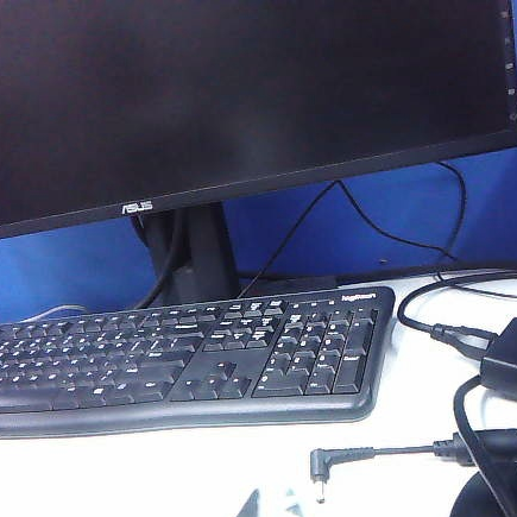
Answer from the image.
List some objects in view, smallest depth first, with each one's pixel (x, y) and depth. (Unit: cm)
- black power cable: [177, 235], 50.6 cm
- black power cable: [137, 225], 53.2 cm
- black power cable: [451, 244], 57.6 cm

